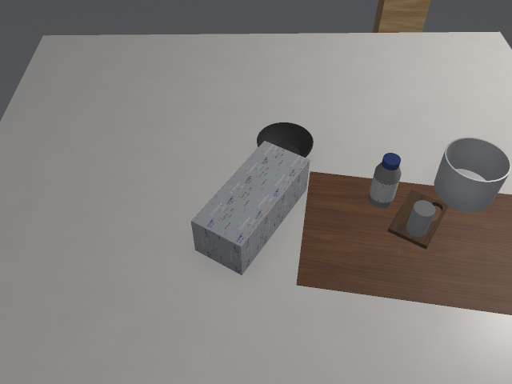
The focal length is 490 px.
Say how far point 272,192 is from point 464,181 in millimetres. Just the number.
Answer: 332
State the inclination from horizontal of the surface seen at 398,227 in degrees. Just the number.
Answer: 1
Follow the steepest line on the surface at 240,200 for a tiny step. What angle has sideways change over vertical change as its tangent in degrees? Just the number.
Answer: 90
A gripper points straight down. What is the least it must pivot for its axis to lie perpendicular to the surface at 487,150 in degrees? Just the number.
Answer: 89
